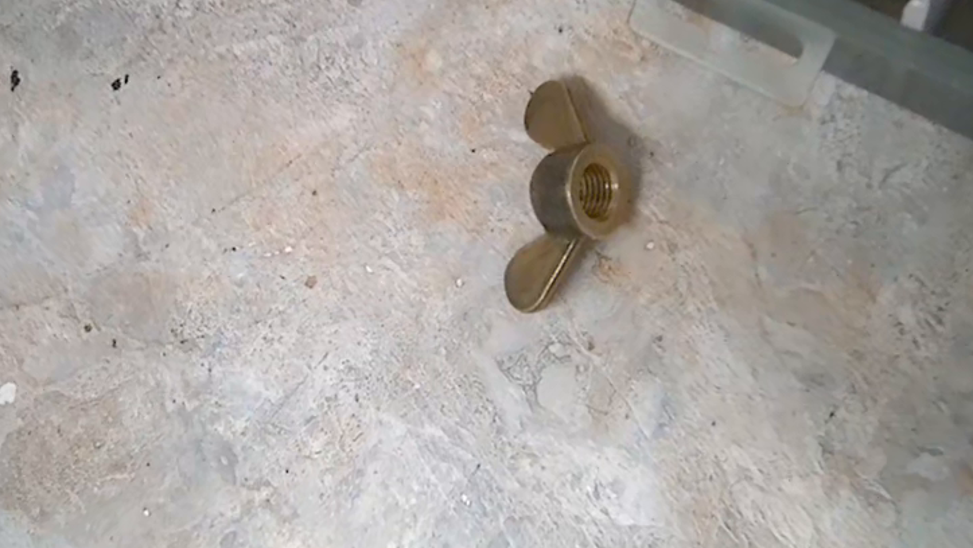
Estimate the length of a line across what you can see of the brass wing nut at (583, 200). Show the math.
Real size ≈ 2.6 cm
Edges: (529, 193), (630, 206)
Size in pixels = √((630 − 529)² + (206 − 193)²) = 102 px
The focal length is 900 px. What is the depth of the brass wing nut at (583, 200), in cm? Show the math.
Depth = focal length × real size ÷ size in pixels = 900 × 2.6 ÷ 102 = 22.9 cm
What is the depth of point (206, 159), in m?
0.287
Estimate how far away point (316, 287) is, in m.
0.265
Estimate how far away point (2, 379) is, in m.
0.302
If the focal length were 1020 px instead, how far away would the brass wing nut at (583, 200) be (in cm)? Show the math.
Depth = focal length × real size ÷ size in pixels = 1020 × 2.6 ÷ 102 = 26.0 cm
